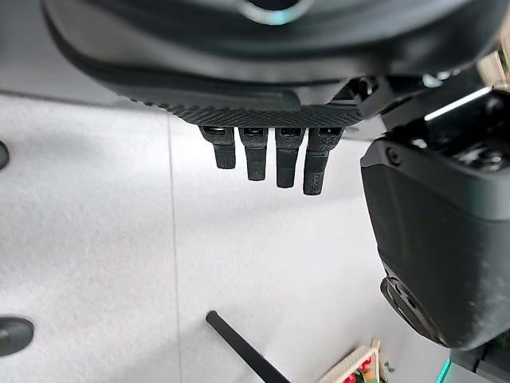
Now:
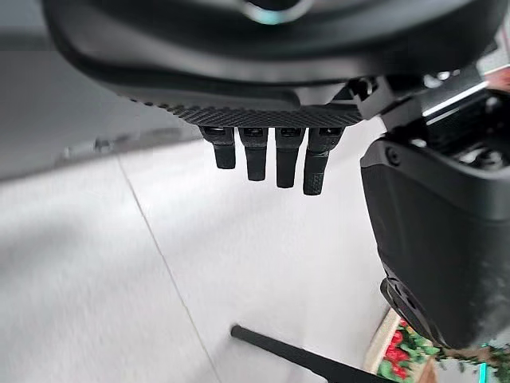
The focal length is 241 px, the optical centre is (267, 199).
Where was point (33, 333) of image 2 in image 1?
[31, 251]
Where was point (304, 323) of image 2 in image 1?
[274, 333]
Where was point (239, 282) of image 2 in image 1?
[232, 273]
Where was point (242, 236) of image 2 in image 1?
[251, 231]
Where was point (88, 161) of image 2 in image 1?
[142, 108]
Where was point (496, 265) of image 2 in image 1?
on the gripper
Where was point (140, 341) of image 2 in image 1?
[125, 294]
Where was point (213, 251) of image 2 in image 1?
[221, 236]
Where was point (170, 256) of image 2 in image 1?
[181, 226]
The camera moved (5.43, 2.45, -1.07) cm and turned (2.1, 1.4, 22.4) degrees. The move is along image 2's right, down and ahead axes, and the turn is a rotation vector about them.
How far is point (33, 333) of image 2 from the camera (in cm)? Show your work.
Same point in image 1: (31, 251)
Lens distortion: too large to triangulate
Depth by eye: about 39.7 cm
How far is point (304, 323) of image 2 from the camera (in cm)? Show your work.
Same point in image 1: (274, 333)
Lens distortion: small
Without the rotation = (274, 333) rotated by (-2.1, -1.4, -22.4) degrees = (321, 332)
Shift in x = 321 - 304 = 17 px
Pixels from centre = 321 - 267 = 54 px
Depth = (focal length * move right - pixels from centre * move ahead) / shift = (241 * 5.43 - 54 * (-1.07)) / 17 = (1308.63 - (-57.78)) / 17 = 1366.41 / 17 = 80.4 cm
